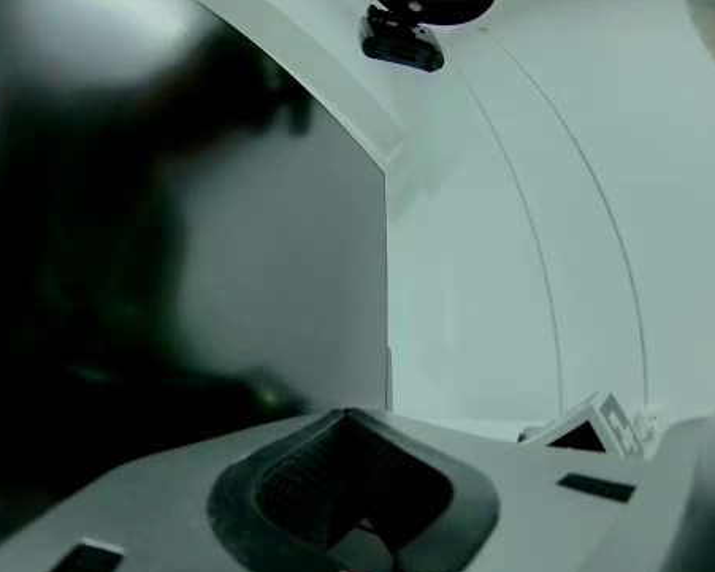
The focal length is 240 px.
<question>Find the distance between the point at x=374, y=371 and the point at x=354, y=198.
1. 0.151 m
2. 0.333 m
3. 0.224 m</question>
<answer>1.</answer>
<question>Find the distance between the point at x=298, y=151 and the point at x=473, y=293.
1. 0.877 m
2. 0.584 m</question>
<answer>1.</answer>
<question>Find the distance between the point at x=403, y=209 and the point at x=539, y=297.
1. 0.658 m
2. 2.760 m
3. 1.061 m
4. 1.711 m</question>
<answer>1.</answer>
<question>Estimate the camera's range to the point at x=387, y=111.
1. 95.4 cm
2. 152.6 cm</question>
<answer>1.</answer>
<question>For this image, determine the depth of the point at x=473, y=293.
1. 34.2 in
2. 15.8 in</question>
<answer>1.</answer>
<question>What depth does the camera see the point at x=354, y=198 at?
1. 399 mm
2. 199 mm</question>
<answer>2.</answer>
